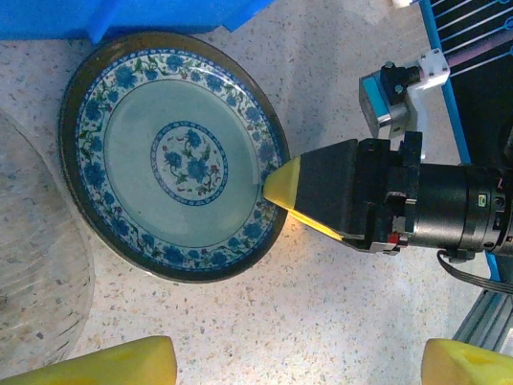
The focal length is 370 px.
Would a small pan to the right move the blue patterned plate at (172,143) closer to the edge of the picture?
Yes
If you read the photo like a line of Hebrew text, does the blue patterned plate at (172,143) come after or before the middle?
After
